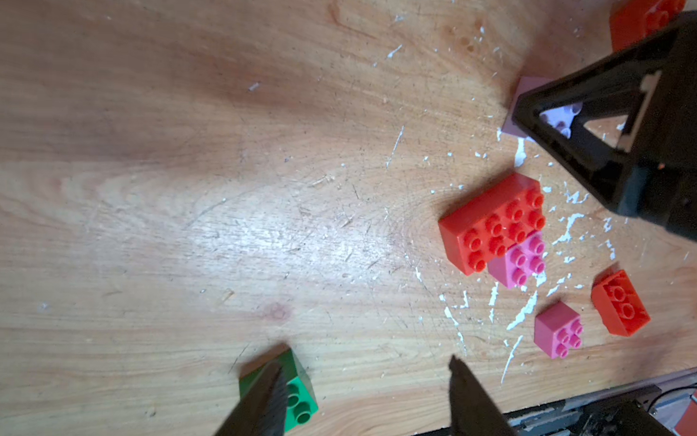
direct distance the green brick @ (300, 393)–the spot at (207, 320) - 0.06 metres
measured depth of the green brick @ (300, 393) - 0.18 metres
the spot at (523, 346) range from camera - 0.29 metres
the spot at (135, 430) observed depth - 0.17 metres
